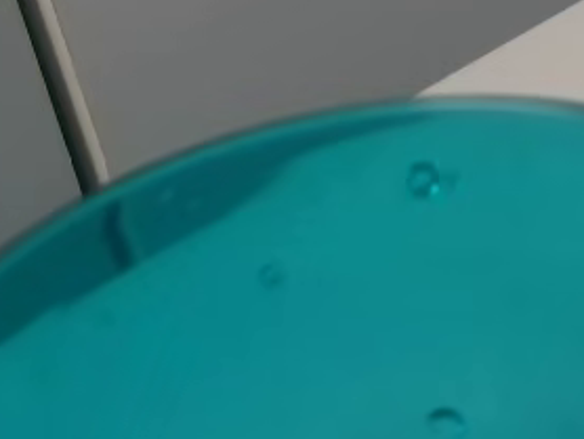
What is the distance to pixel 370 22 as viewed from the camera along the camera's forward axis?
0.441 metres

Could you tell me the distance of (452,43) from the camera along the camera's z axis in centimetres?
46.3

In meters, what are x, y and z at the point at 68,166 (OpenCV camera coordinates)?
(-0.071, -0.017, 0.408)

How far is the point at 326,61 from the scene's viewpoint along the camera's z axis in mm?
438

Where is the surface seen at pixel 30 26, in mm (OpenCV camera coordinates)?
(-78, -58, 385)

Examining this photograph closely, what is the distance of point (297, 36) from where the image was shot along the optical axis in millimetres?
427

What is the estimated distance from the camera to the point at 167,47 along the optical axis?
0.404 m

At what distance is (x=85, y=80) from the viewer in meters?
0.399

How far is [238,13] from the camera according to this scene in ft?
1.353

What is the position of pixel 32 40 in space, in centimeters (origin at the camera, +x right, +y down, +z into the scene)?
(-7.8, -5.4, 38.8)

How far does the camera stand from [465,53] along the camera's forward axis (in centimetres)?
46.7

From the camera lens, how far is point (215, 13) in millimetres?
409
